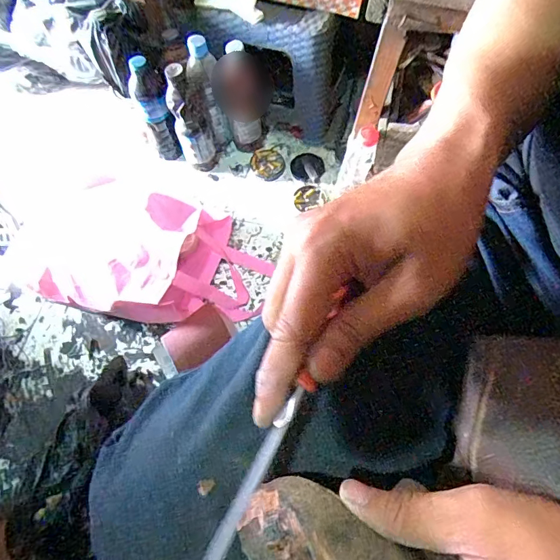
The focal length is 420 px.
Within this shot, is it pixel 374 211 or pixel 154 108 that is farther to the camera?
pixel 154 108

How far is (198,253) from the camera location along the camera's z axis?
76.5 cm

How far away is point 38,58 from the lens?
2.744 ft

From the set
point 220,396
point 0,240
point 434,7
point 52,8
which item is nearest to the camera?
point 220,396

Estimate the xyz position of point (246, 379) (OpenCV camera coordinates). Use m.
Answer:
(-0.020, 0.058, 0.245)

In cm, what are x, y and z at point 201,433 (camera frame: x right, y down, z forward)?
(-4.3, 8.5, 23.2)

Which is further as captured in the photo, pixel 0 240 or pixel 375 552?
pixel 0 240

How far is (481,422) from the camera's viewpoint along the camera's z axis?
0.24 meters

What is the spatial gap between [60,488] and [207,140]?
0.62m

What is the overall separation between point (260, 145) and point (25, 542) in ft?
2.57

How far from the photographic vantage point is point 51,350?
29.00 inches

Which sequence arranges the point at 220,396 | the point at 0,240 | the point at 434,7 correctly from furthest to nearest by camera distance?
the point at 0,240 > the point at 434,7 > the point at 220,396

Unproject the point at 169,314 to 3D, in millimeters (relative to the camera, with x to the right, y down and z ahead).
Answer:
(-183, 57, 694)

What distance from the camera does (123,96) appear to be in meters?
0.81

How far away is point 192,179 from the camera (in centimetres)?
86.5

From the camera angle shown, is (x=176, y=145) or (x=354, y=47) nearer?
(x=354, y=47)

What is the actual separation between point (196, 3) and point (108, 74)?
0.20 meters

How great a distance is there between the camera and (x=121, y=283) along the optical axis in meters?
0.66

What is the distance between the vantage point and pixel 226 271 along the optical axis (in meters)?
0.79

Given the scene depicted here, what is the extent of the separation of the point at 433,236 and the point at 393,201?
0.02 meters

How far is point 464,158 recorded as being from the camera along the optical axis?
20.5 cm

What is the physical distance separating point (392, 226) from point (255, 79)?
0.69 m

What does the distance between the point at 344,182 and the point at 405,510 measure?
0.60 m
